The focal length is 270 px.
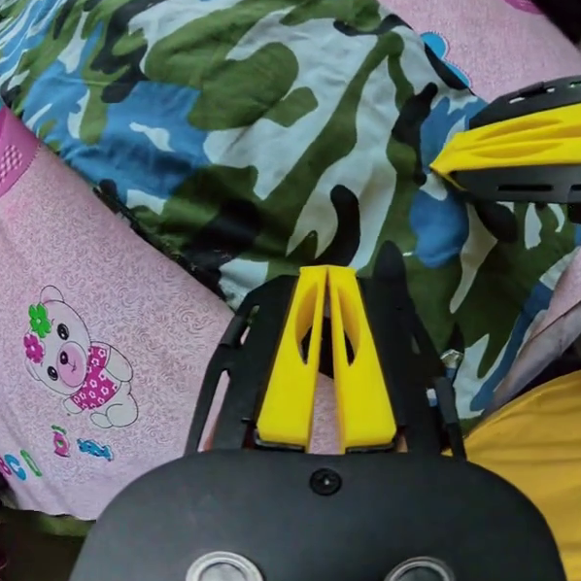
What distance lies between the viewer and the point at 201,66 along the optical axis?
14.1cm

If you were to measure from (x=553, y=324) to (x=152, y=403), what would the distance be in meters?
0.381

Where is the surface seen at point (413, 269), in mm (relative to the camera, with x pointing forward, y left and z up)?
(171, -83, 14)

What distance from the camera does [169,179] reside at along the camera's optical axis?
15.4cm

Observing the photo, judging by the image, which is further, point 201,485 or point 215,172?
point 215,172

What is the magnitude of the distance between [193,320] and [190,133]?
12.3 cm

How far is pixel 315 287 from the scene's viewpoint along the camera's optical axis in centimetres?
11.2

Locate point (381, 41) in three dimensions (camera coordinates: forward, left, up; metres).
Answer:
(0.145, -0.065, 0.190)

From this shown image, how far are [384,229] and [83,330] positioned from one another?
24.8 cm

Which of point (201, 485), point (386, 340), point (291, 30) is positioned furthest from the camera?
point (291, 30)

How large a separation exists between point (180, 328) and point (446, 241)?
0.647 feet

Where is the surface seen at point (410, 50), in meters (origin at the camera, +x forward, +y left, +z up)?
(0.146, -0.089, 0.187)

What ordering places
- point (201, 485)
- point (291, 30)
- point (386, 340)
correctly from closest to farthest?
1. point (201, 485)
2. point (386, 340)
3. point (291, 30)

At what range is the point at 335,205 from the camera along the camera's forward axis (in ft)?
0.528

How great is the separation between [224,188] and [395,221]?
0.111 m

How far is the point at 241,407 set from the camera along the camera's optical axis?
0.070m

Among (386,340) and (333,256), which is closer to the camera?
(386,340)

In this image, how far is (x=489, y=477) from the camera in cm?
4.2

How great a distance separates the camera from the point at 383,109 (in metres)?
0.156

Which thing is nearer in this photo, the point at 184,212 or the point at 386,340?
the point at 386,340

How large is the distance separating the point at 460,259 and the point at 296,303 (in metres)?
0.140

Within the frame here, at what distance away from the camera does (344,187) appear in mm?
159

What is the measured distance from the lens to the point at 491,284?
0.572 feet
